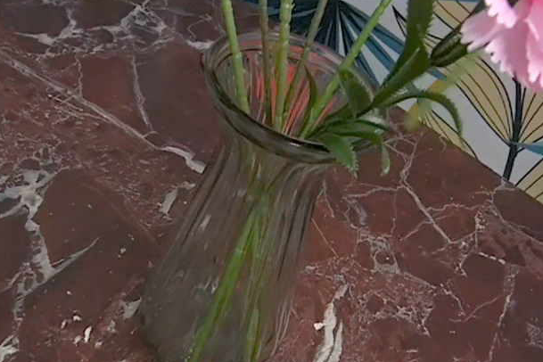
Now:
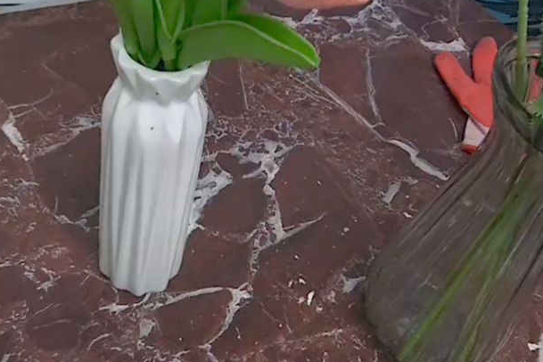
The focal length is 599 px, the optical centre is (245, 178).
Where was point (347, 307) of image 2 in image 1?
[129, 334]
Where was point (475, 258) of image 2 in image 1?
[230, 260]
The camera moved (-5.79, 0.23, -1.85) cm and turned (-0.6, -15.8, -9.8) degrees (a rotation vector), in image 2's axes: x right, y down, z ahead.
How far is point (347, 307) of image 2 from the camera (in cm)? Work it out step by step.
Same point in image 1: (129, 334)
Lens distortion: small, but non-square pixels can throw off triangulation
Depth ≈ 46.1 cm
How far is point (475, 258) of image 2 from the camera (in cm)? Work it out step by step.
Same point in image 1: (230, 260)
Lens distortion: small, but non-square pixels can throw off triangulation
Depth ≈ 35.4 cm
